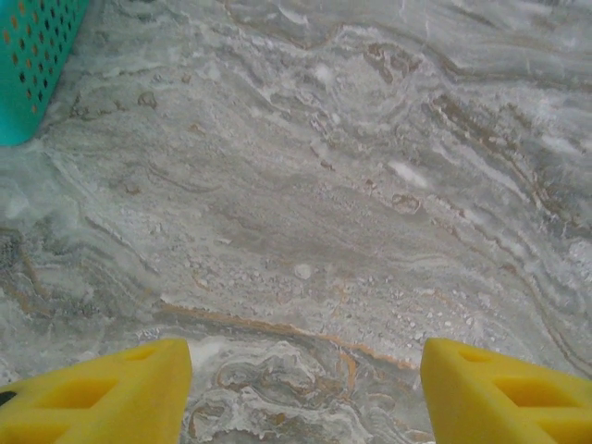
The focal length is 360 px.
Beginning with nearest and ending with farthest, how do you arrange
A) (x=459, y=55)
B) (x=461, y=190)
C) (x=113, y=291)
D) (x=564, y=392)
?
(x=564, y=392), (x=113, y=291), (x=461, y=190), (x=459, y=55)

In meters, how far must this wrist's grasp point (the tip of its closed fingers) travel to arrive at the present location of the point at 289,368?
0.123

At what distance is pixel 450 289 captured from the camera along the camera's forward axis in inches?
9.52

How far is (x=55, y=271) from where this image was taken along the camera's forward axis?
205 mm

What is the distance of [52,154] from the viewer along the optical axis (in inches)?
9.14

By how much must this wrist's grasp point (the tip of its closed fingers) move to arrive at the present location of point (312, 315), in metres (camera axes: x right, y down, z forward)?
(0.006, 0.021, 0.127)

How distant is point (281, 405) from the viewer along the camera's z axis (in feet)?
0.647

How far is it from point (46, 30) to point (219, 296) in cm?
19.1

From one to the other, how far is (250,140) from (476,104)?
8.12 inches

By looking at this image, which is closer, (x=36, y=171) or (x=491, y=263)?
(x=36, y=171)

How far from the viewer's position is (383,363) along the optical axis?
21.5 centimetres

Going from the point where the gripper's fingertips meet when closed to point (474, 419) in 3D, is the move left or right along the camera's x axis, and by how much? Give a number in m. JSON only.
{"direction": "right", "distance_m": 0.031}

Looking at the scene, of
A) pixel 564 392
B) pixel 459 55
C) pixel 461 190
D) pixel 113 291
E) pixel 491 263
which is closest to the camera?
pixel 564 392

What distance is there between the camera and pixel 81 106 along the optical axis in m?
0.250

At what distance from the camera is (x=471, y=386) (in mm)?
67

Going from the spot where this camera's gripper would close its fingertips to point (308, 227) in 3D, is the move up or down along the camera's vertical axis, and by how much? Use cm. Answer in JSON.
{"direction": "up", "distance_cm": 3.2}

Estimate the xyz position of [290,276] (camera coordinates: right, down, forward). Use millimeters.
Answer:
(-6, 33, 227)

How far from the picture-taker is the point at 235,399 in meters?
0.194

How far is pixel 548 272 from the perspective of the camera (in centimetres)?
26.1

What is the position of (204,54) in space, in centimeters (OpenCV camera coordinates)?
(-7.7, -13.5, 28.9)

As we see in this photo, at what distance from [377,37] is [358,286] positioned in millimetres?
236

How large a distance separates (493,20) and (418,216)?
264 millimetres

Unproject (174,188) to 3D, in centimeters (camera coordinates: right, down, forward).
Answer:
(-8.3, -2.3, 23.7)

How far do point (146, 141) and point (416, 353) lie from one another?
22.5 cm

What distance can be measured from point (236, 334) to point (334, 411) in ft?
0.227

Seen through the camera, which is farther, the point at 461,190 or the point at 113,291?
the point at 461,190

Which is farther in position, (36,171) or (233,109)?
(233,109)
